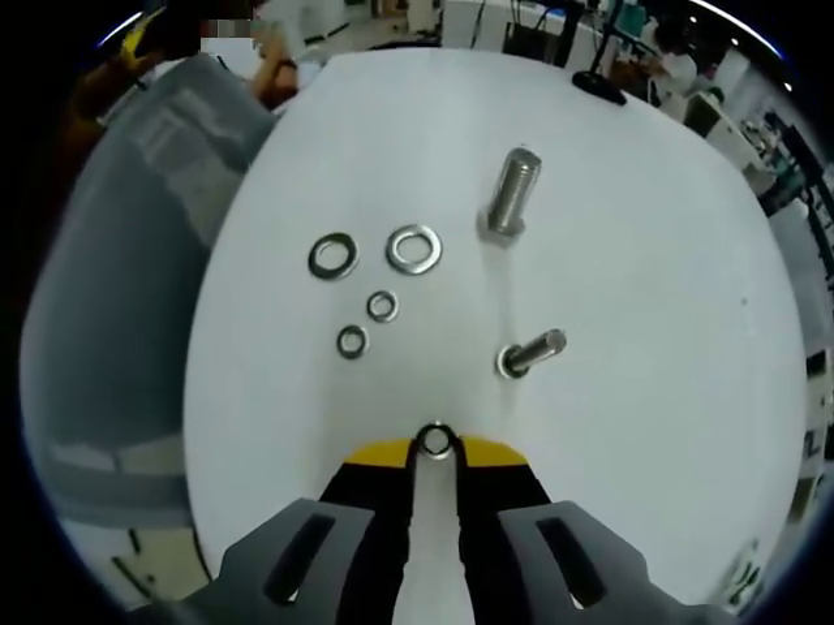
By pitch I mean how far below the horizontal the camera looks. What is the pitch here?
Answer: Roughly 71 deg
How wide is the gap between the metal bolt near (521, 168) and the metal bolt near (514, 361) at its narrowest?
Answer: Roughly 69 millimetres
